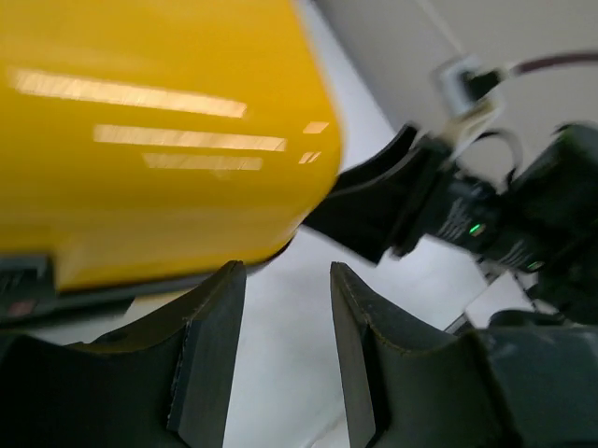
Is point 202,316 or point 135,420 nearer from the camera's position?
point 135,420

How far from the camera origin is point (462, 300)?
0.571 metres

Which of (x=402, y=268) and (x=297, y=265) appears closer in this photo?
(x=297, y=265)

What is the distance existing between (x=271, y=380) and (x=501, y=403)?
350 millimetres

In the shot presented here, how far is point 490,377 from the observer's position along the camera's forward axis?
0.103 feet

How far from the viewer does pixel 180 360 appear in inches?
2.85

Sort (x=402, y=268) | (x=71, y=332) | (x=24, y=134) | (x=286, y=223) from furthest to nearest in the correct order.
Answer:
1. (x=402, y=268)
2. (x=71, y=332)
3. (x=286, y=223)
4. (x=24, y=134)

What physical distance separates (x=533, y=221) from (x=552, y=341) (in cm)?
27.8

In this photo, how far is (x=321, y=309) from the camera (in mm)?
421

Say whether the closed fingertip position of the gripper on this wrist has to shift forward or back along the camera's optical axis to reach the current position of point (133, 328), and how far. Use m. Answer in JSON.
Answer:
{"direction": "back", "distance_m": 0.068}

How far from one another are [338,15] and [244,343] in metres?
0.770

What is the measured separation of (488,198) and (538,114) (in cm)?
44.6

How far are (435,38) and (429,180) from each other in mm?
569

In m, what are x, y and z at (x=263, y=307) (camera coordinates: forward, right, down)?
(0.382, -0.040, 0.082)

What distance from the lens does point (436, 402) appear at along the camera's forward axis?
0.043 metres

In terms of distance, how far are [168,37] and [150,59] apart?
1.8cm

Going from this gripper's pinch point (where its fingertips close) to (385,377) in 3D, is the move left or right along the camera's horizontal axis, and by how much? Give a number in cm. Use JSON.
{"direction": "right", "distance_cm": 1.8}

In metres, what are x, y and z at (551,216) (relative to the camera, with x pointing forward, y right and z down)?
(0.255, 0.176, -0.009)

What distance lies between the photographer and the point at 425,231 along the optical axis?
278mm

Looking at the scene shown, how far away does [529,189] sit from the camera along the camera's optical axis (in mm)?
257

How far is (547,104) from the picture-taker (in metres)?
0.587

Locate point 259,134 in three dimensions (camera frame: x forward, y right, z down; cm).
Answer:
(16.9, -2.0, -4.4)

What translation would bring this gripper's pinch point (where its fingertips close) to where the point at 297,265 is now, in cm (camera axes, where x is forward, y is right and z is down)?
(28.1, 0.1, 2.6)

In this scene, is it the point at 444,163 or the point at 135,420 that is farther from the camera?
the point at 444,163

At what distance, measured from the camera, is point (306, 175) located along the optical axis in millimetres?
192

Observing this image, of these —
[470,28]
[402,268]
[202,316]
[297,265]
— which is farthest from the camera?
[470,28]

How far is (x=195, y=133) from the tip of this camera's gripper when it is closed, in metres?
0.067
